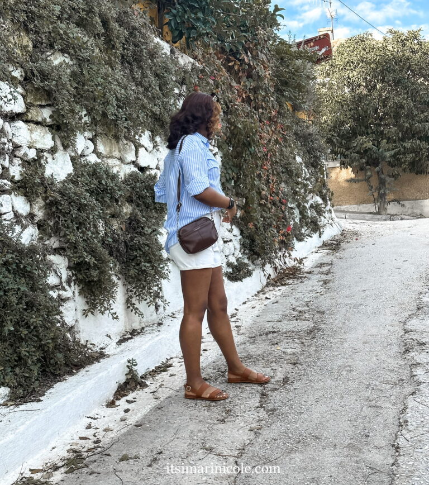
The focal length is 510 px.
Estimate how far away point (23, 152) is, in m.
3.371
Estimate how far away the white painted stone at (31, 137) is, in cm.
347.3
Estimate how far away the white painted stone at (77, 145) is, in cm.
386.2
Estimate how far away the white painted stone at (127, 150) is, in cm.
445.3
